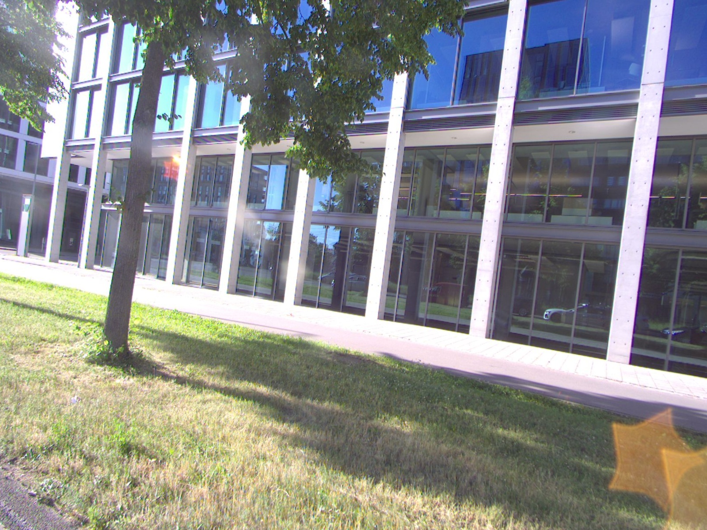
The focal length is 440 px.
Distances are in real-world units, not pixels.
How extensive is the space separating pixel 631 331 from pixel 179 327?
11.3 meters

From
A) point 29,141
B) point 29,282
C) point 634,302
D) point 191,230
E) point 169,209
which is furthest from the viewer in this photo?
point 29,141

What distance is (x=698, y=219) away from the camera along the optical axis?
22.7 m

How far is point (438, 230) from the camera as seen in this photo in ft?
53.8

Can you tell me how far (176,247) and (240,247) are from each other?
386cm

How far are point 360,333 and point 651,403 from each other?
6.66m

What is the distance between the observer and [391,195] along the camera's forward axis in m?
15.5

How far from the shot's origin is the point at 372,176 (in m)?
6.16

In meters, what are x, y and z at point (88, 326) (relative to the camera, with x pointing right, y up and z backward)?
(-4.59, -1.03, -7.43)

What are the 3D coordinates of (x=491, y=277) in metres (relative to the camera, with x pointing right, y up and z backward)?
(4.25, -0.38, -13.57)

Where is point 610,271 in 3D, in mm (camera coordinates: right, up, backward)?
(7998, -199, -13774)

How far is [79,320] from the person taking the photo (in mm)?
7778

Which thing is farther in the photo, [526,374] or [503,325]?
[503,325]

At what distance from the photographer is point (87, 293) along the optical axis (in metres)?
13.6

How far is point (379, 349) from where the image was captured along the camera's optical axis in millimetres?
9684

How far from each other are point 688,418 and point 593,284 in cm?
778

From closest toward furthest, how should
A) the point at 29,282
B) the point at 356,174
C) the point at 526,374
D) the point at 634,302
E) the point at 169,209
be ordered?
the point at 356,174, the point at 526,374, the point at 634,302, the point at 29,282, the point at 169,209

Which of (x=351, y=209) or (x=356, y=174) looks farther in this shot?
(x=351, y=209)

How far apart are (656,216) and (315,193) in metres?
18.2

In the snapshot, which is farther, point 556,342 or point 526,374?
point 556,342

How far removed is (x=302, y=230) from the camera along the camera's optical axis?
56.9 ft

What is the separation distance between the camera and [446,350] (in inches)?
419

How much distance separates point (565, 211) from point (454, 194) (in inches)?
392
